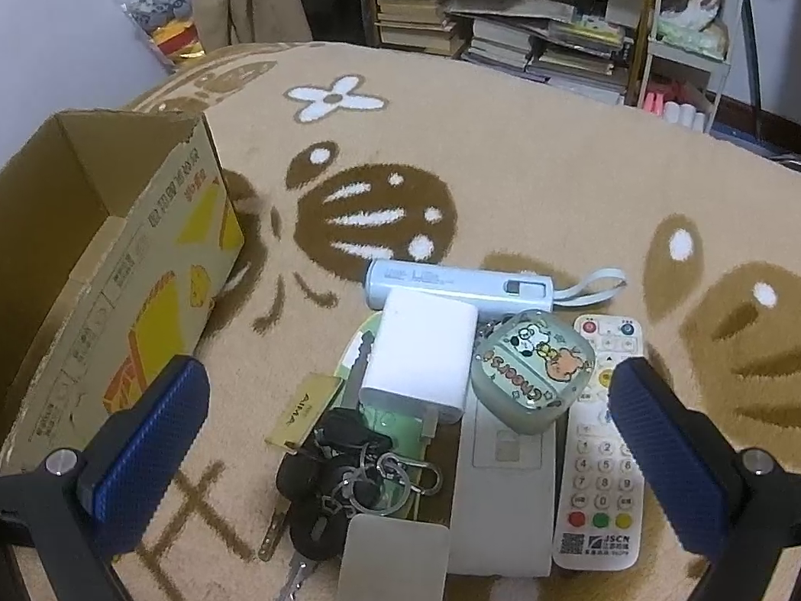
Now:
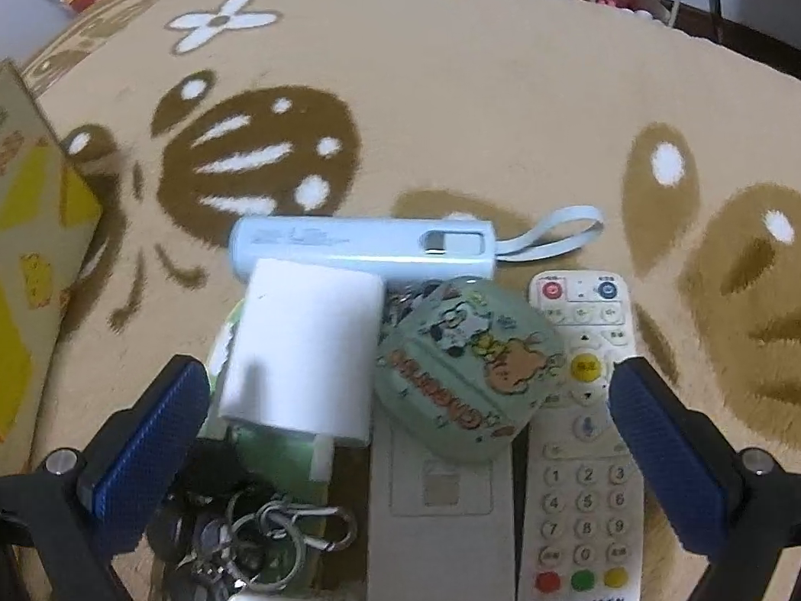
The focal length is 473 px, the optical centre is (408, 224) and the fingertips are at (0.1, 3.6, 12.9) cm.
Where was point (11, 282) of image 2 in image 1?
[183, 283]
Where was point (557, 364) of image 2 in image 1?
[591, 369]
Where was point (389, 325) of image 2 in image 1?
[480, 339]
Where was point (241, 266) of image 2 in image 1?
[374, 293]
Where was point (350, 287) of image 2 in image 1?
[455, 312]
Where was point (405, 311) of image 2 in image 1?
[489, 332]
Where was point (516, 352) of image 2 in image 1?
[565, 357]
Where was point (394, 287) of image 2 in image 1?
[482, 316]
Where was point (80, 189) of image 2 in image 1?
[233, 221]
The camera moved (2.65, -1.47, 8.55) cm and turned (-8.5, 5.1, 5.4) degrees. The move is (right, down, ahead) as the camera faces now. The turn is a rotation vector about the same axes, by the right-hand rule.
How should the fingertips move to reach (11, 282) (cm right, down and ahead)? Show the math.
Match in image 1: (183, 283)
Lens distortion: too large to triangulate
Estimated depth ~ 15.4 cm
Right of the camera ~ -17.7 cm
Down from the camera ~ 2.6 cm
From the fingertips = (right, down, depth) - fingertips = (-17.7, 2.6, 15.4) - (0.1, 3.6, 12.9) = (-17.8, -1.0, 2.5) cm
Between the fingers? no
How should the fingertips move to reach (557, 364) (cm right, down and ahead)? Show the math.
Match in image 1: (591, 369)
Lens distortion: noticeable, but triangulation still works here
Corrected for the turn = (591, 369) rotated by (8.5, -5.1, -5.4) degrees = (548, 277)
Shift in y = 277 - 364 = -87 px
Pixels from centre = 277 - 224 = 53 px
Depth = (focal length * move down - pixels from centre * move ahead) / shift = (473 * (-1.47) - 53 * 8.55) / (-87) = (-695.31 - 453.15) / (-87) = -1148.46 / (-87) = 13.2 cm
Right of the camera ~ 4.5 cm
Down from the camera ~ 4.2 cm
From the fingertips = (right, down, depth) - fingertips = (4.5, 4.2, 13.2) - (0.1, 3.6, 12.9) = (4.4, 0.6, 0.3) cm
Between the fingers? maybe
